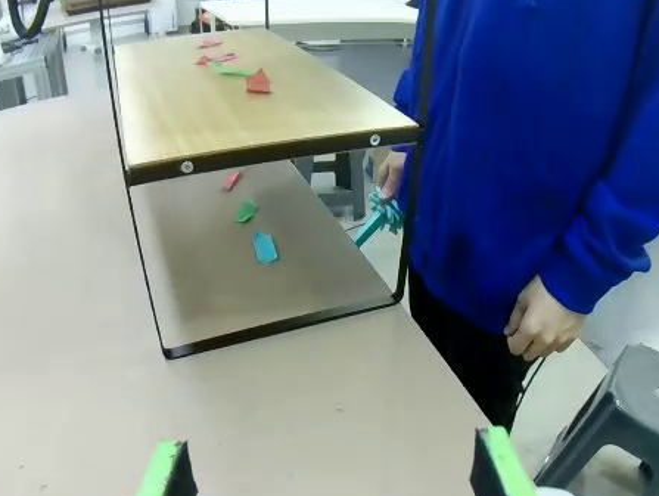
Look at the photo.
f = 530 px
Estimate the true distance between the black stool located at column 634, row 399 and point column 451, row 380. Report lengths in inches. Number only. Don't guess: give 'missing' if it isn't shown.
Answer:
30.7
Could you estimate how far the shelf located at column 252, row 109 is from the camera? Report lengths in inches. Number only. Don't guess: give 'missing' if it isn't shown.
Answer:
15.1
